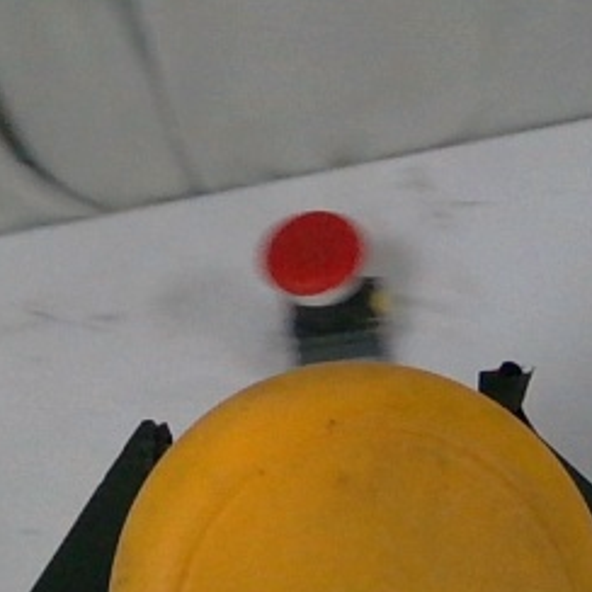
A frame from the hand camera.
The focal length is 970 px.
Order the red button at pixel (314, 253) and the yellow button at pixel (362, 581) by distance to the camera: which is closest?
I'd say the yellow button.
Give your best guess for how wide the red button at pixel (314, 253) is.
I'd say 0.038 metres.
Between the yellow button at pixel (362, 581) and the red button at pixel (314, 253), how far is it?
Around 0.299 metres, point to point.
